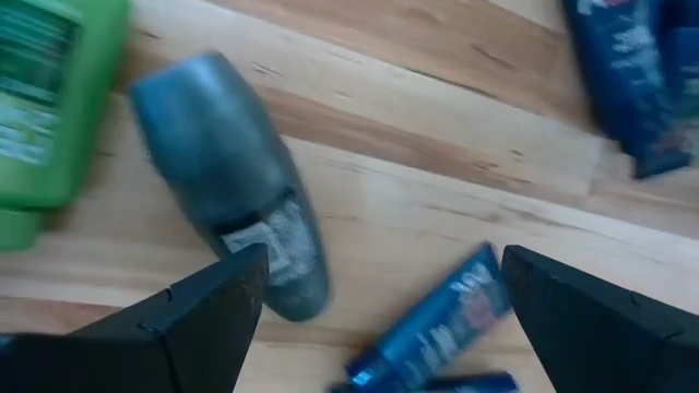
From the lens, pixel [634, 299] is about 7 centimetres away.
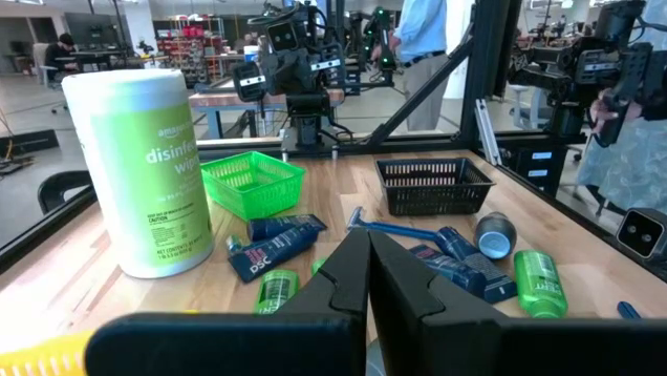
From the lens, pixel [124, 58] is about 399 centimetres away.
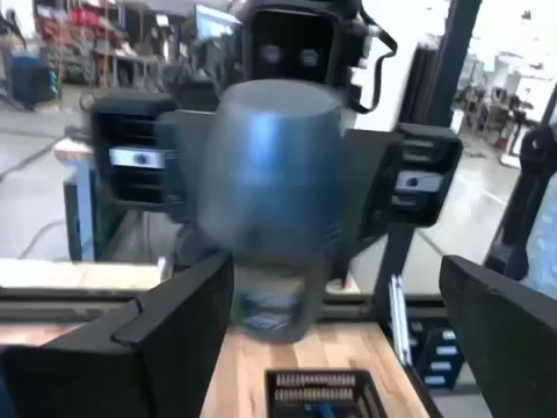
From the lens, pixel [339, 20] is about 17 centimetres away.
